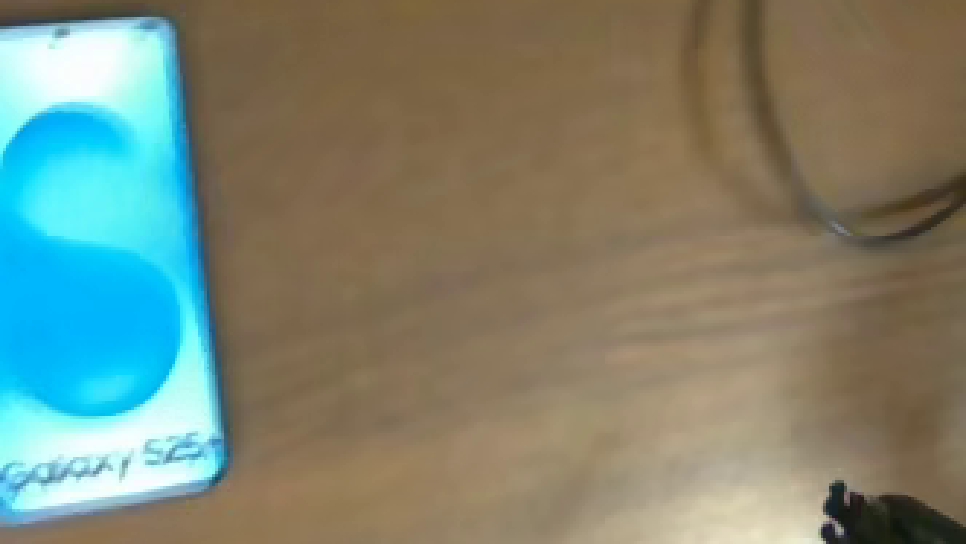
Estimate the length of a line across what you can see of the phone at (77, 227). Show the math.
Real size ≈ 16.0 cm
Edge pixels: (54, 24), (109, 506)
Size in pixels = √((109 − 54)² + (506 − 24)²) = 485 px
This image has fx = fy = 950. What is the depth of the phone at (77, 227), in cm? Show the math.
Distance from the camera = focal length × real size / size in pixels = 950 × 16.0 / 485 = 31.3 cm
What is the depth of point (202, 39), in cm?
33.2
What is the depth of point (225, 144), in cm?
33.1
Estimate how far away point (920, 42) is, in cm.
40.0
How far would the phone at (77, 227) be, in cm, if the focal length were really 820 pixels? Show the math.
Distance from the camera = focal length × real size / size in pixels = 820 × 16.0 / 485 = 27.1 cm
